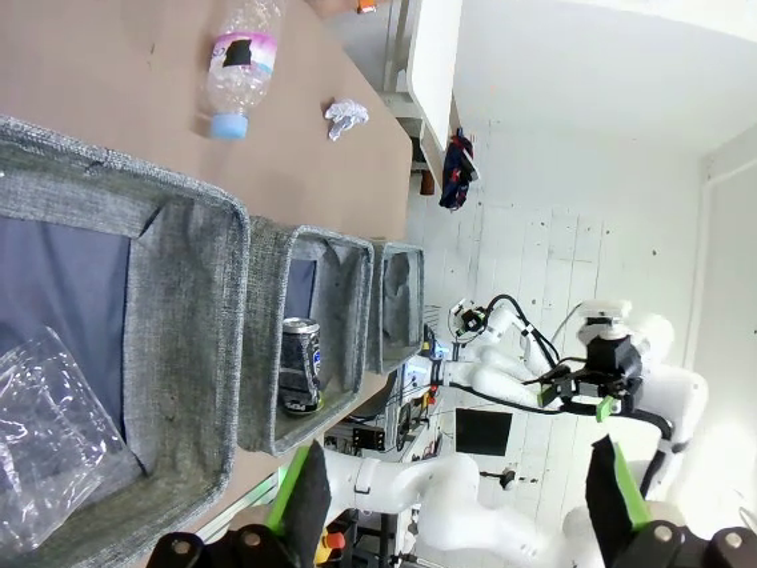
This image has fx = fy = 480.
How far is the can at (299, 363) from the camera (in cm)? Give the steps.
Physical size ~ 11.8 cm
Edge pixels: (299, 318), (299, 414)
Apparent size = 414 - 318 = 96 px
Distance from the camera = focal length * physical size / apparent size = 480 * 11.8 / 96 = 59.0 cm
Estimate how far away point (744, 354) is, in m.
2.711
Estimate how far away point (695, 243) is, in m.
3.555
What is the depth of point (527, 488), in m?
3.801
